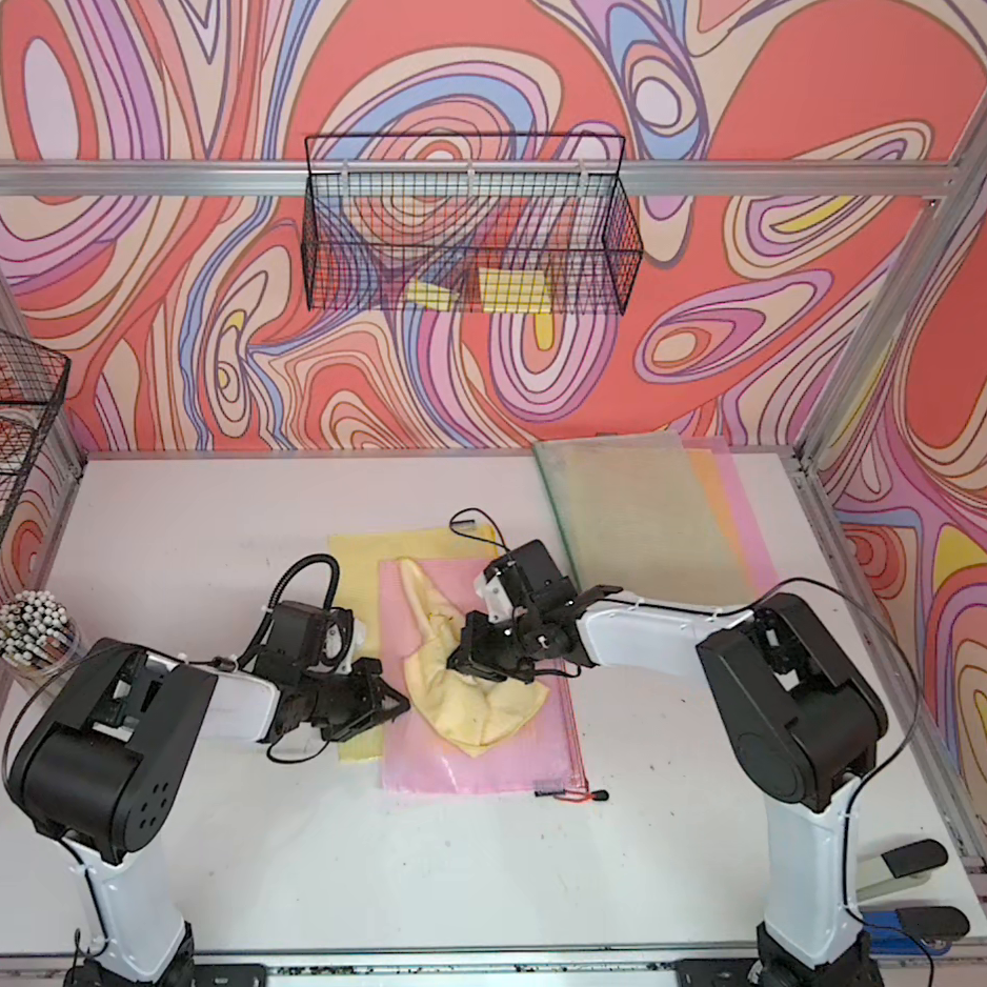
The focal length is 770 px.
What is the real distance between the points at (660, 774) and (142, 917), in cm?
59.1
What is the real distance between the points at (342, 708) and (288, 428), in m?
0.53
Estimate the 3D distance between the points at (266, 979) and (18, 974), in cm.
25.4
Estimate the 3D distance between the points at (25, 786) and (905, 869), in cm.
83.4
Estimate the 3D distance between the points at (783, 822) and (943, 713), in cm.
55.1
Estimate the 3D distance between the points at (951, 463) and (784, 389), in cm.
29.3
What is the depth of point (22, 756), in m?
0.50
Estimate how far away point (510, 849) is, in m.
0.86
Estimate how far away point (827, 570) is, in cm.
109.3
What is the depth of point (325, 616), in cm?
82.7
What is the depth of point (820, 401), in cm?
120.9
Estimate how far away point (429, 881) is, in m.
0.83
